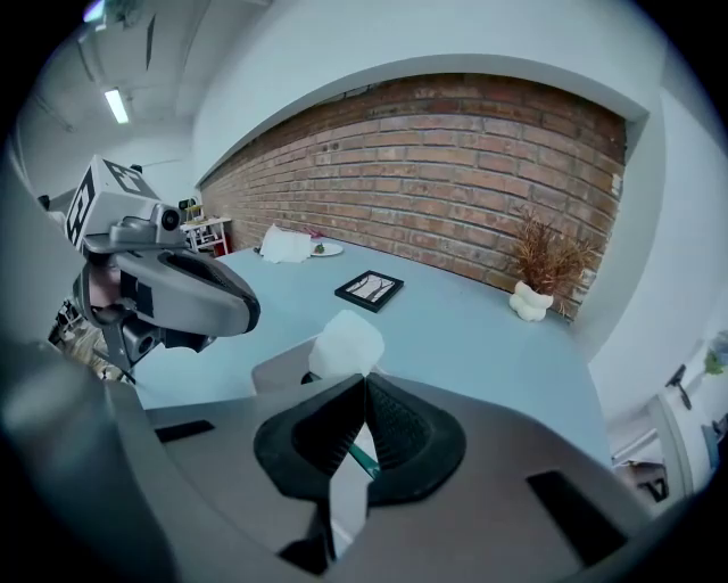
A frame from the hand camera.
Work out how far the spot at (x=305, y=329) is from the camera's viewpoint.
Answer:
Around 300 mm.
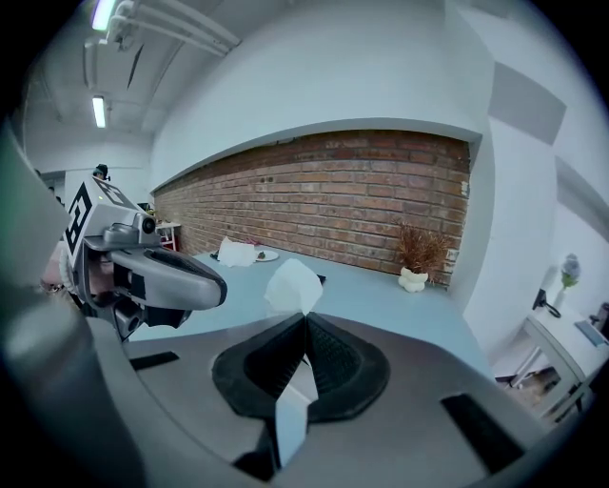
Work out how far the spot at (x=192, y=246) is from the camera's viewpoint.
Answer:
Around 1619 mm.
